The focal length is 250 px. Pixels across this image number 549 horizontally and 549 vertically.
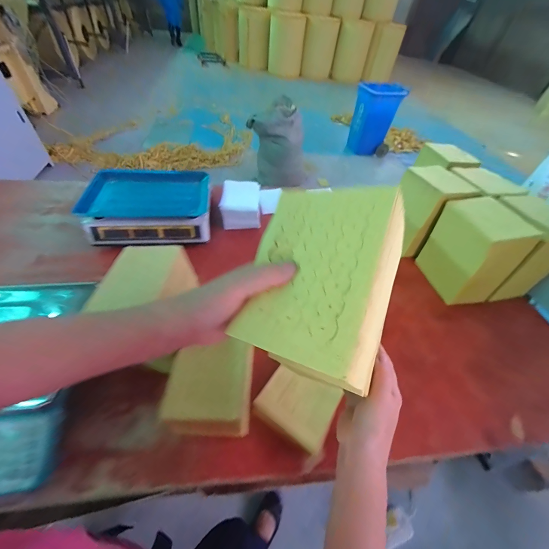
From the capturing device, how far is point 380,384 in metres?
0.30

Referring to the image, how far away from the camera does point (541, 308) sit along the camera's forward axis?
68.6 cm

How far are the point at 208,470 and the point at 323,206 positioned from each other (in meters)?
0.45

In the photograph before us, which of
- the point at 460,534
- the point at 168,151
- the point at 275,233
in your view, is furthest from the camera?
the point at 168,151

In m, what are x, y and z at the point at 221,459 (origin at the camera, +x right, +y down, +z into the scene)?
(-0.089, 0.307, 0.417)

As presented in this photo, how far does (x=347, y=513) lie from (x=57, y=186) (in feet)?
3.88

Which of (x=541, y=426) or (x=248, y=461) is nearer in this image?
(x=248, y=461)

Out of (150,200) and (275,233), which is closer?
(275,233)

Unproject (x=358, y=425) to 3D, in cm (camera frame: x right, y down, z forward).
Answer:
(10.0, 17.9, 29.7)

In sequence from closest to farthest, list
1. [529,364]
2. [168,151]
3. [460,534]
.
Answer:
[529,364], [460,534], [168,151]

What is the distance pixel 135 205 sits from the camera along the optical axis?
0.66m

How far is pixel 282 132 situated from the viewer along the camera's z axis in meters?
2.20

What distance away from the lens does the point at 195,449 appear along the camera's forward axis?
414mm

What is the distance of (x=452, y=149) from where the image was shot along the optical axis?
842mm

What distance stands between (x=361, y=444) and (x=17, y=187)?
1.16 metres

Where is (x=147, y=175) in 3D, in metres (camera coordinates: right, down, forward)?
(-0.371, -0.290, 0.734)

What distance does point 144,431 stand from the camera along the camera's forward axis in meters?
0.42

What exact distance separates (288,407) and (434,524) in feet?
3.59

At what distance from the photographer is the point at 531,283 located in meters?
0.65

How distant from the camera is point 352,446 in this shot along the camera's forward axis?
11.61 inches

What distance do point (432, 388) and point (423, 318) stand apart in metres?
0.17

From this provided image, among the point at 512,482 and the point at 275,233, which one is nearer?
the point at 275,233

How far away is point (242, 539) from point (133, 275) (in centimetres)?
74.9
